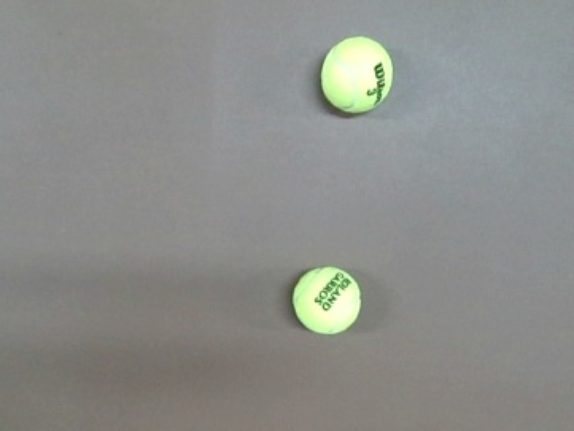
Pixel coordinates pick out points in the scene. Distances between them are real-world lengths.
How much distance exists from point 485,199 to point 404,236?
0.296 feet

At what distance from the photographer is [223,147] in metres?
0.646

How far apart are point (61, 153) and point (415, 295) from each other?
40.3 cm

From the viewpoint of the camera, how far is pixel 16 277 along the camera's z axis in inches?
26.13

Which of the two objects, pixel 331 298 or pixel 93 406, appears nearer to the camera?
pixel 331 298

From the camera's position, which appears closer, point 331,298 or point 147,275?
point 331,298

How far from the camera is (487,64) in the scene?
631 millimetres

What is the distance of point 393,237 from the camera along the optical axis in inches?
25.53

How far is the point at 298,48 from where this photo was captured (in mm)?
635

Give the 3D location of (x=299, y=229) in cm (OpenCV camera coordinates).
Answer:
(1.3, 1.6, 65.1)

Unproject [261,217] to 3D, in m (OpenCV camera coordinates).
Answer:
(-0.027, 0.003, 0.651)

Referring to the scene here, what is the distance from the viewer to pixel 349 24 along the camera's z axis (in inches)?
24.87

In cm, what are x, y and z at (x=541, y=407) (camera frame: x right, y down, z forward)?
(27.9, 21.1, 65.9)

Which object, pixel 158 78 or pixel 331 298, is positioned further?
pixel 158 78

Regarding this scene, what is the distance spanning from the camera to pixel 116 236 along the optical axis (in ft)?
2.152

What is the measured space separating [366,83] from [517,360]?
33.6 cm

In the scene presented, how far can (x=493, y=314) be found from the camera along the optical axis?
2.138ft

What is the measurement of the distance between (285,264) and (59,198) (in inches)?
9.87

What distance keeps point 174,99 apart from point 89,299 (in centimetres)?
23.4

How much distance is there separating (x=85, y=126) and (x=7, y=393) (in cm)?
31.5

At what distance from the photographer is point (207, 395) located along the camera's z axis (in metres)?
0.668
